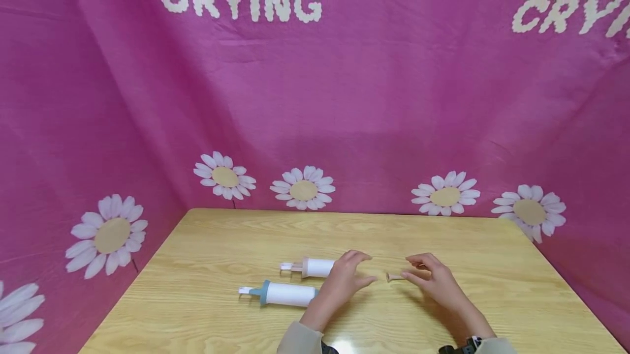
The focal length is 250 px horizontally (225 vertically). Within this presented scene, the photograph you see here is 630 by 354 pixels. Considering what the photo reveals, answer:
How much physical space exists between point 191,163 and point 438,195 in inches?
27.19

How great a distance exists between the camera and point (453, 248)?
0.641m

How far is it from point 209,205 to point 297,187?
0.300 metres

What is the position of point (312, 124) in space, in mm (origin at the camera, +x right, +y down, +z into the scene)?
(2, -136, 572)

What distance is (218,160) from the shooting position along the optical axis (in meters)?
0.672

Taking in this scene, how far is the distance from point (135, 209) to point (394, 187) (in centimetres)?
64.1

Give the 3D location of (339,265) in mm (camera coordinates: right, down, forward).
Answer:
(56, 191, 483)

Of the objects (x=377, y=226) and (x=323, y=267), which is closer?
(x=323, y=267)

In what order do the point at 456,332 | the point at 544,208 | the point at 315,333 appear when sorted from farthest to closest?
the point at 544,208 → the point at 456,332 → the point at 315,333

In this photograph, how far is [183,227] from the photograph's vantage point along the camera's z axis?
2.374ft

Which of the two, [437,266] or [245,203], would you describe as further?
[245,203]

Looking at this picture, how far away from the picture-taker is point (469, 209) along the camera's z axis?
708mm

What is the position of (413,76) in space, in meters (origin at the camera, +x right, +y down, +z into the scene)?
(0.206, -0.225, 0.497)

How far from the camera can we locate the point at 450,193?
0.678 metres

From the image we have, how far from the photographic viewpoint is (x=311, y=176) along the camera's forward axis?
2.231ft

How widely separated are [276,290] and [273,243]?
0.552ft

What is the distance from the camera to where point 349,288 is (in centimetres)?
44.9

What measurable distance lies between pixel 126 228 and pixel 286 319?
39.0 cm

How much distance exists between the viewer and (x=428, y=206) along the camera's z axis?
2.387 ft

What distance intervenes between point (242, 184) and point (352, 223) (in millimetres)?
343

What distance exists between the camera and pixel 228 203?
2.544 feet

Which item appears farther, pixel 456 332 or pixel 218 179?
pixel 218 179

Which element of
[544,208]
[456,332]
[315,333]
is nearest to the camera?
[315,333]
